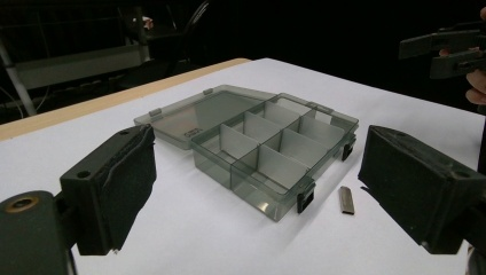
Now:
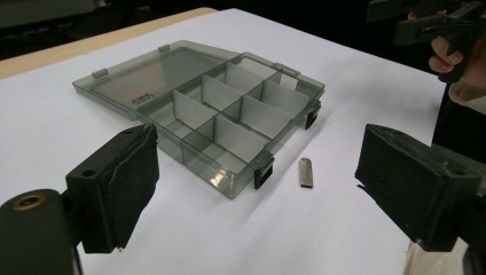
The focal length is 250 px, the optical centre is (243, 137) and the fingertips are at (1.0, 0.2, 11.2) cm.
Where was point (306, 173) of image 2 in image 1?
[346, 200]
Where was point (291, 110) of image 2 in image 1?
[328, 142]
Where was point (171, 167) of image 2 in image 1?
[218, 192]
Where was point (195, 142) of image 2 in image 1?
[242, 167]
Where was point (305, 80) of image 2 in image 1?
[339, 116]
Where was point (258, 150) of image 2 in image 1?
[300, 176]
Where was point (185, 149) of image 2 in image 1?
[233, 173]
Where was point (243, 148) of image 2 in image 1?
[285, 175]
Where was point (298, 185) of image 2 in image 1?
[339, 211]
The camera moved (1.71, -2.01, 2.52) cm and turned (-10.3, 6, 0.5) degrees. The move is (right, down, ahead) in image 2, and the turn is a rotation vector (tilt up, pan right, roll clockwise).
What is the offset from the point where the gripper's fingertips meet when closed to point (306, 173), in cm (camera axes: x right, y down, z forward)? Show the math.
Match in image 1: (346, 200)
Lens distortion: small
With the camera's turn undone = (346, 200) rotated by (10.3, -6, -0.5) degrees = (314, 152)
Disparity in y = 152 − 173 = -21 px
Pixels from centre = 152 − 137 = 15 px
Depth = (focal length × move down − pixels from centre × move ahead) / disparity = (250 × (-2.01) − 15 × 2.52) / (-21) = (-502.5 − 37.8) / (-21) = -540.3 / (-21) = 25.7 cm
Right of the camera = (x − centre x) × depth / focal length = (306 − 243) × 25.7 / 250 = 6.5 cm
Down from the camera = (y − centre y) × depth / focal length = (173 − 137) × 25.7 / 250 = 3.7 cm
From the fingertips = (right, down, depth) − fingertips = (6.5, 3.7, 25.7) − (1.0, 0.2, 11.2) = (5.5, 3.5, 14.5) cm
Would the fingertips close on that exact spot? no
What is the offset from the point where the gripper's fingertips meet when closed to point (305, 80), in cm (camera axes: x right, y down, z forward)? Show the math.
Match in image 1: (339, 116)
Lens distortion: small
With the camera's turn undone = (339, 116) rotated by (10.3, -6, -0.5) degrees = (312, 70)
Disparity in y = 70 − 80 = -10 px
Pixels from centre = 70 − 137 = -67 px
Depth = (focal length × move down − pixels from centre × move ahead) / disparity = (250 × (-2.01) − (-67) × 2.52) / (-10) = (-502.5 − (-168.84)) / (-10) = -333.66 / (-10) = 33.4 cm
Right of the camera = (x − centre x) × depth / focal length = (305 − 243) × 33.4 / 250 = 8.3 cm
Down from the camera = (y − centre y) × depth / focal length = (80 − 137) × 33.4 / 250 = -7.6 cm
From the fingertips = (right, down, depth) − fingertips = (8.3, -7.6, 33.4) − (1.0, 0.2, 11.2) = (7.3, -7.8, 22.2) cm
Would the fingertips close on that exact spot? no
